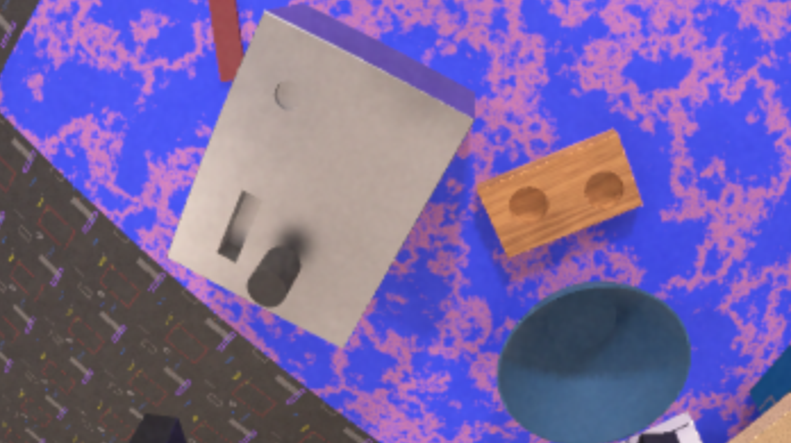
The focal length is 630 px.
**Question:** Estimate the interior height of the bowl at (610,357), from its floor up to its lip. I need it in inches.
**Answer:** Around 2.6 inches

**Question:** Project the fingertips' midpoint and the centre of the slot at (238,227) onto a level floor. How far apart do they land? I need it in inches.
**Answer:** Around 5.2 inches

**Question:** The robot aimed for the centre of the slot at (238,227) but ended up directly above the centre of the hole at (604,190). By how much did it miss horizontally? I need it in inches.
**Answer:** Around 8.7 inches

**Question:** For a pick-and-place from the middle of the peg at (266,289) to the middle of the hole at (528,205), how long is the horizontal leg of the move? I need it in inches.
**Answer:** Around 5.8 inches

